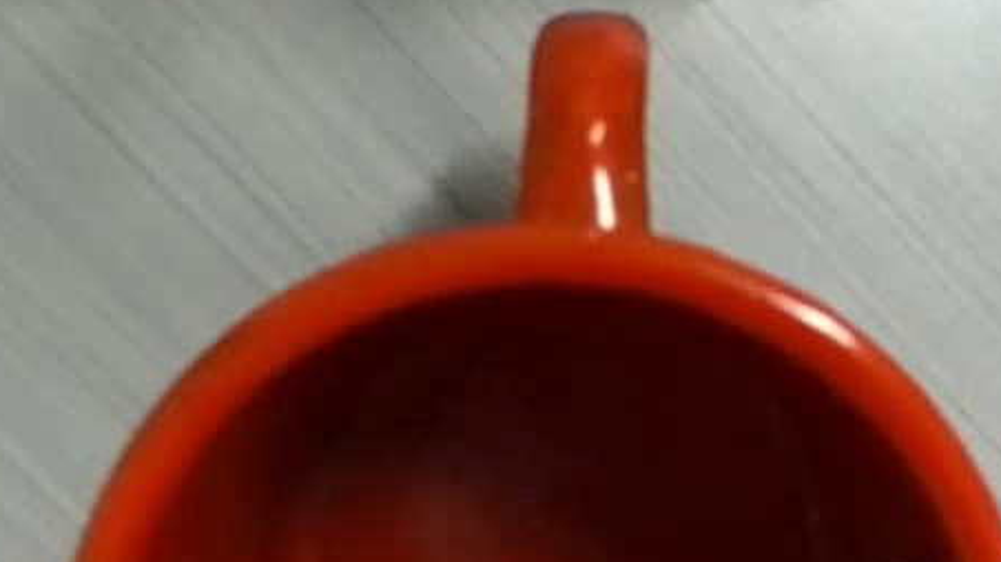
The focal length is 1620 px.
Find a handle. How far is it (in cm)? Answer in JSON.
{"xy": [583, 151], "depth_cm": 17.3}
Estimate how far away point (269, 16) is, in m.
0.223
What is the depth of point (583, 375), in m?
0.207
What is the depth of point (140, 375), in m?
0.227
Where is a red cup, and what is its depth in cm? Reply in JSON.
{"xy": [514, 498], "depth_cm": 21.0}
